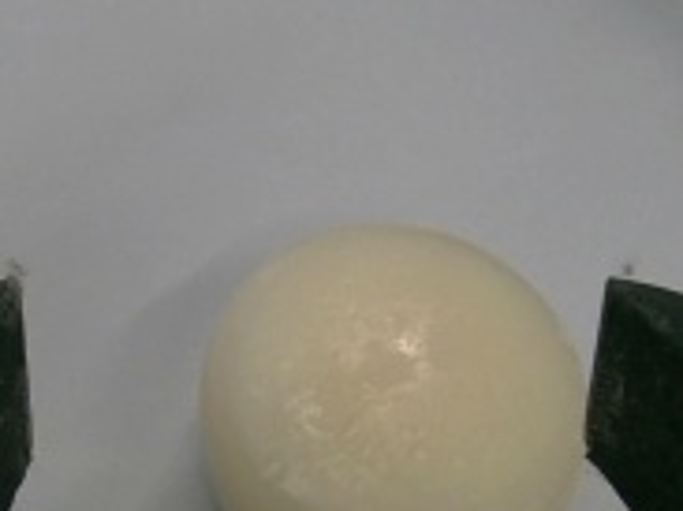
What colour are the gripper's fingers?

Very dark, nearly black.

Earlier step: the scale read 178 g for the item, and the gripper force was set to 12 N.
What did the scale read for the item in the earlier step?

178 g

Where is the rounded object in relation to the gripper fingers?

It sits between the two gripper fingers.

Does point column 494, row 184 lie farther from the camera than the cream ball at pixel column 393, row 412? (Y/N)

Y.

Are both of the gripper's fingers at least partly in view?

Yes, both are.

What is the depth value of point column 210, row 374?

5.3 in.

How far from the cream ball at pixel column 393, row 412 is point column 251, row 248?

2.7 in.

